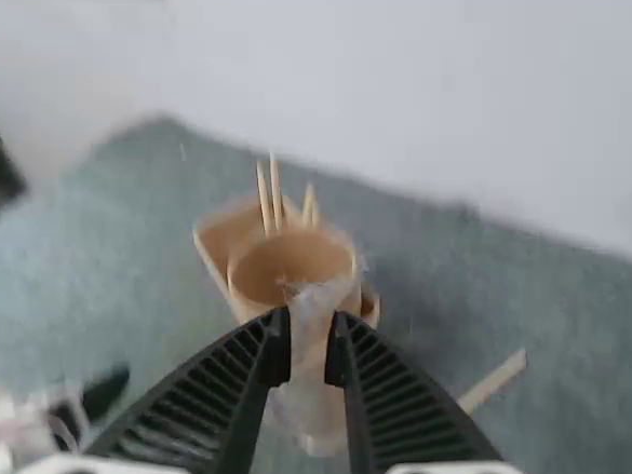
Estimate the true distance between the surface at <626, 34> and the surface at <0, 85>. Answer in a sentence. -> distance from the surface at <626, 34> to the surface at <0, 85> is roughly 1054 mm
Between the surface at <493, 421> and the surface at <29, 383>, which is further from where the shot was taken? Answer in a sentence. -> Between the surface at <493, 421> and the surface at <29, 383>, the one that lies farther from the camera is the surface at <29, 383>.
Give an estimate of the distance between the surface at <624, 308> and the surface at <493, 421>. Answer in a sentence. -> In the real scene, the surface at <624, 308> and the surface at <493, 421> are separated by 163 mm, point to point.
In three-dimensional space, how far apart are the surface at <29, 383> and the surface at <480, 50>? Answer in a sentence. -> distance from the surface at <29, 383> to the surface at <480, 50> is roughly 538 mm
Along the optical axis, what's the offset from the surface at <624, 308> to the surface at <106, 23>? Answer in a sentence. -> The distance from the camera to the surface at <106, 23> exceeds that to the surface at <624, 308> by 233 mm.
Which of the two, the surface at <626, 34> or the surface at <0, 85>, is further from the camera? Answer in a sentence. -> Comparing the surface at <0, 85> and the surface at <626, 34>, the more distant object is the surface at <0, 85>.
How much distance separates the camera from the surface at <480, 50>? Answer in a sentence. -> Seen from the camera, the surface at <480, 50> lies at a depth of 440 mm.
